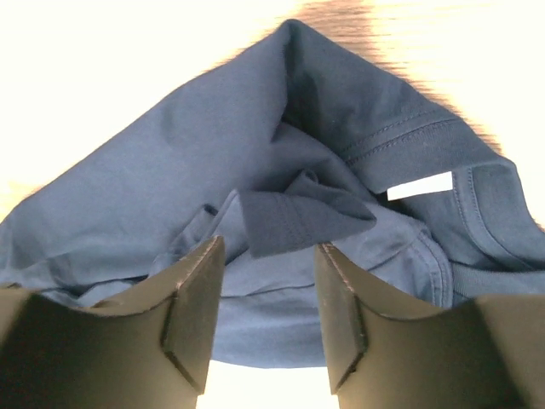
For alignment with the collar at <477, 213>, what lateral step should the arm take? right: 11.1 cm
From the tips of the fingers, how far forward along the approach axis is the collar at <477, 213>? about 2.8 cm
